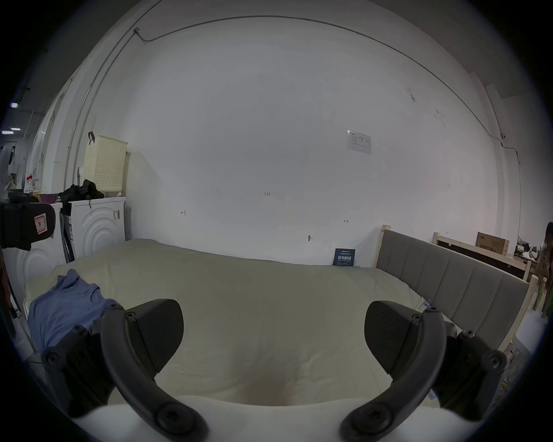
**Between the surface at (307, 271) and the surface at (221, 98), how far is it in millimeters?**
1436mm.

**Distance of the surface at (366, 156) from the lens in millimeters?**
1099mm.

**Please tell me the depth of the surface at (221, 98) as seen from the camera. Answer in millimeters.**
1012mm.

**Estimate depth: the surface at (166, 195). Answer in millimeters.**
1110mm.

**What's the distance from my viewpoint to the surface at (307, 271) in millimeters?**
1001mm.

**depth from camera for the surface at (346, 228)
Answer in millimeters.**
1171mm.

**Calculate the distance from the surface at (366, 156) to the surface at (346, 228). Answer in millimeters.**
597mm.

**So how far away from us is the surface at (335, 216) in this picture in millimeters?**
1158mm.

